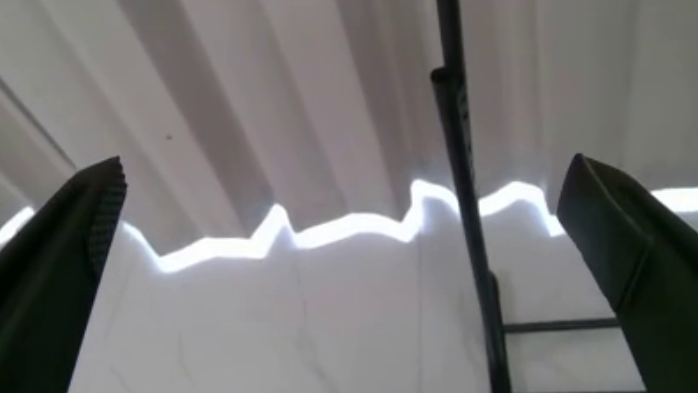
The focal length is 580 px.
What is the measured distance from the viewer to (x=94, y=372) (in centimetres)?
125.0

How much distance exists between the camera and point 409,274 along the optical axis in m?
1.236

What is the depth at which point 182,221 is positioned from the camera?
1382 millimetres

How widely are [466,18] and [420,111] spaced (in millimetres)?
235

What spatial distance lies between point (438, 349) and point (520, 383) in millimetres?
158

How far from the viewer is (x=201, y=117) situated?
1.162m

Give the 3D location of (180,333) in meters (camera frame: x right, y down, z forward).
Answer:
(-0.385, 0.314, 1.265)

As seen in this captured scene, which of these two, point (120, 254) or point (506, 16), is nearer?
point (506, 16)

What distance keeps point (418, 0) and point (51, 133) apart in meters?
0.868

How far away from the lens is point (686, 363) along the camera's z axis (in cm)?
15.2

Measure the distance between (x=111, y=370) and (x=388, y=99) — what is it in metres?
0.858

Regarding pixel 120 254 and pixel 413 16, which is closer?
pixel 413 16

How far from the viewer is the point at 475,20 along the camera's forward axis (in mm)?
1009

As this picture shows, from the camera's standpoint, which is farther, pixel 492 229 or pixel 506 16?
pixel 492 229

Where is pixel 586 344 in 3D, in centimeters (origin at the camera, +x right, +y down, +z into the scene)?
(42.9, 27.1, 107.7)

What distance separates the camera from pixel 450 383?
108.2 centimetres

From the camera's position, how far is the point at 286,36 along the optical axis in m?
1.017

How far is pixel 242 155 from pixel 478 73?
528 millimetres

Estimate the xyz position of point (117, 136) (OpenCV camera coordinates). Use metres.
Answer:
(-0.517, -0.133, 1.220)

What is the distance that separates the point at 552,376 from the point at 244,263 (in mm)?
698

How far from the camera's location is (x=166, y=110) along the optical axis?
3.740 feet
